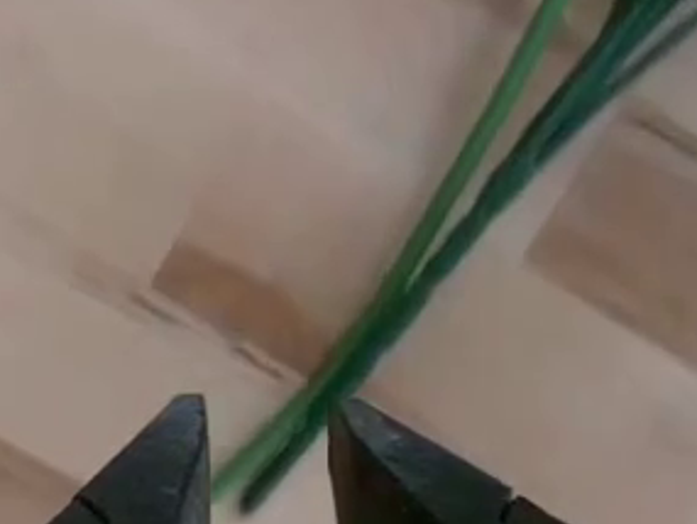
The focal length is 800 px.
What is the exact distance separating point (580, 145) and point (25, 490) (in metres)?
0.14

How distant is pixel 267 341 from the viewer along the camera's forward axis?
0.17 m

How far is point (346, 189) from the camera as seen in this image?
0.542 ft

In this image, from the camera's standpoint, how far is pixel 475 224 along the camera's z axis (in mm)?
170

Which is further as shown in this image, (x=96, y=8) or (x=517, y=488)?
(x=517, y=488)

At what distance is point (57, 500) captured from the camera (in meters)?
0.16

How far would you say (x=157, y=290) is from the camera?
160 millimetres

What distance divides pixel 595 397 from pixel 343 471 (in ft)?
0.33

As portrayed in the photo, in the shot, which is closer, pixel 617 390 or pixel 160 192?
pixel 160 192

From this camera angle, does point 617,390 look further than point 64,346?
Yes

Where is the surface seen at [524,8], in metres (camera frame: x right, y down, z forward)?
(0.034, -0.051, 0.168)

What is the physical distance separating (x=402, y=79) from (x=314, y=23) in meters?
0.02

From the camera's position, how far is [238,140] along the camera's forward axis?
160 millimetres

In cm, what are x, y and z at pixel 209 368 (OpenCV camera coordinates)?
(-3.0, 2.2, 16.4)

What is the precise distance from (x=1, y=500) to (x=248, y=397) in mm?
58

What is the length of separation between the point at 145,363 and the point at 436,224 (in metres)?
0.07

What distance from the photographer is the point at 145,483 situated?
0.07m

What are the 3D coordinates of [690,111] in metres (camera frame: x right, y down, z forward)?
(0.069, -0.031, 0.178)

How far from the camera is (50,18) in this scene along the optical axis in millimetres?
149

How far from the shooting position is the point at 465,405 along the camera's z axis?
0.18 metres
